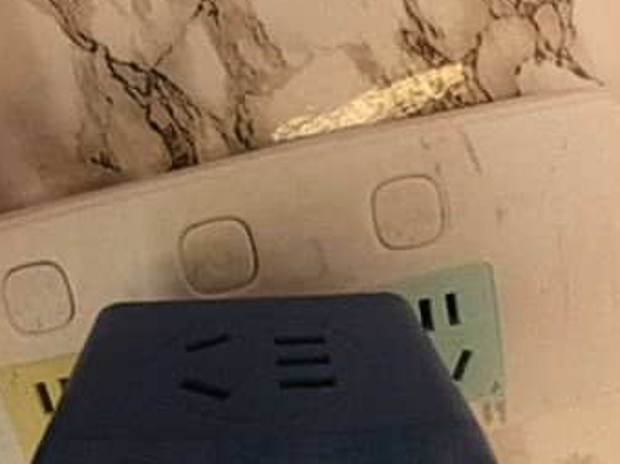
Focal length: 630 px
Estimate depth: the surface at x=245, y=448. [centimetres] 7.4 cm
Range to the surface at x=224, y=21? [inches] 5.9 in
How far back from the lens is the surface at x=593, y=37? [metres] 0.162 m
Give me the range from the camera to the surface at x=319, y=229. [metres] 0.132 m
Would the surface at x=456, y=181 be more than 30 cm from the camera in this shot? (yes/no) No
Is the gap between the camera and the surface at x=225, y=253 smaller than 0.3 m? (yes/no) Yes
